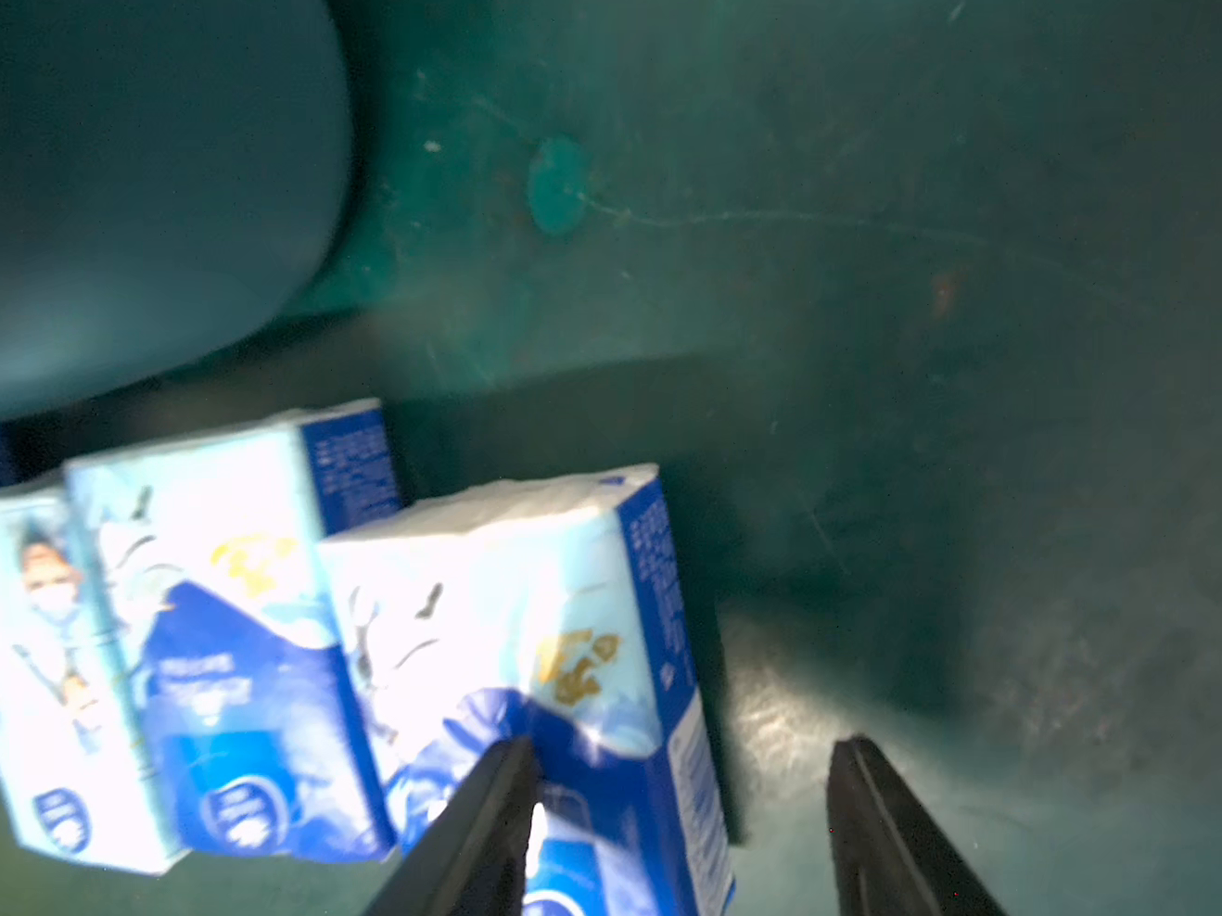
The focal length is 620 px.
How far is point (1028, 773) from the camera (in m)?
0.103
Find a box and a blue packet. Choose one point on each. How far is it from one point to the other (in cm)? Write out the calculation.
Box: pixel (205, 516), depth ≈ 10.5 cm
Blue packet: pixel (26, 617), depth ≈ 12.2 cm
Offset across the image ≈ 5.2 cm
Depth offset = 12.2 - 10.5 = 1.7 cm
Straight-line distance = √(offset across the image² + depth offset²) = √(5.2² + 1.7²) = 5.5 cm
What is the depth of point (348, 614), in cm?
9.7
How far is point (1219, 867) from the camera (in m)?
0.097
